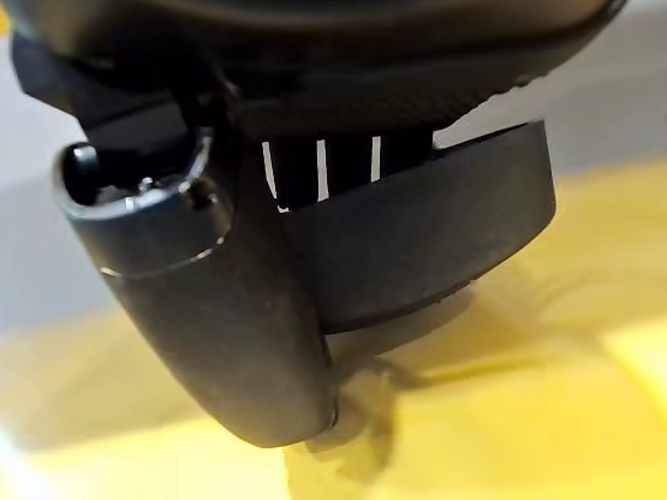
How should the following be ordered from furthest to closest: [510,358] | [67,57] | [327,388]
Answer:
1. [510,358]
2. [327,388]
3. [67,57]

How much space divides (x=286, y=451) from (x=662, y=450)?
0.083 m

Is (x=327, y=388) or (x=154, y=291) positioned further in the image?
(x=327, y=388)

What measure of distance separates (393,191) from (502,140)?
0.027 metres

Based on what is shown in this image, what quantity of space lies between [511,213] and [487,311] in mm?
69

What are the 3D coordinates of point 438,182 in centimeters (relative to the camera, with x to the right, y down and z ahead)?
(2.1, -1.3, 7.4)

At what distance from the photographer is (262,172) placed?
0.224 ft

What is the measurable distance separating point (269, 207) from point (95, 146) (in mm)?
27

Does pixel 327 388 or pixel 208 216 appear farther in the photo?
pixel 327 388

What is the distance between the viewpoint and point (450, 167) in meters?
0.075

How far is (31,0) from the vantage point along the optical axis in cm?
3.9

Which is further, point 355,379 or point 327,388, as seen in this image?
point 355,379

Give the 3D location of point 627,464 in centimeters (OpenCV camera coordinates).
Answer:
(5.9, 4.3, 7.2)

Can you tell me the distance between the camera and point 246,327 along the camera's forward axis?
5.8 centimetres

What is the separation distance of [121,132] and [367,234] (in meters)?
0.044

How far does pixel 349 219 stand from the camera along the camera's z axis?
0.071 meters

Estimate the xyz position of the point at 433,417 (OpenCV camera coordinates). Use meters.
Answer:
(0.026, 0.045, 0.095)

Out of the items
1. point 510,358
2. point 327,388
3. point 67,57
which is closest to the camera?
point 67,57

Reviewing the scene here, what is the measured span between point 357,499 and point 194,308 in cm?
6.0

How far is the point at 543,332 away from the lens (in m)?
0.119

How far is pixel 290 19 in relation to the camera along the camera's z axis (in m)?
0.043

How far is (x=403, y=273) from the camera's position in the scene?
0.241 ft

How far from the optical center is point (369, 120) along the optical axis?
0.067 m
